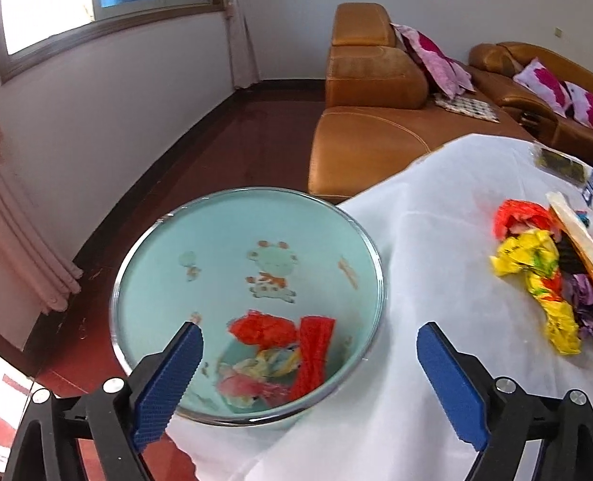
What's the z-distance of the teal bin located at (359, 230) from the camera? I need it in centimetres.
I'd say 24.1 centimetres.
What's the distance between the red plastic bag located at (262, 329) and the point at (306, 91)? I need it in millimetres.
Close to 2520 millimetres.
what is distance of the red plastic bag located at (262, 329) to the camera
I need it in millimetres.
Looks like 363 millimetres.
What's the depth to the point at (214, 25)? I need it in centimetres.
Approximately 167.1 centimetres.
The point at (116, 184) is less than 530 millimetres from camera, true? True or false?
False
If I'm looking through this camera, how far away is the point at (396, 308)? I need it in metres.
Somewhere near 0.183 metres.
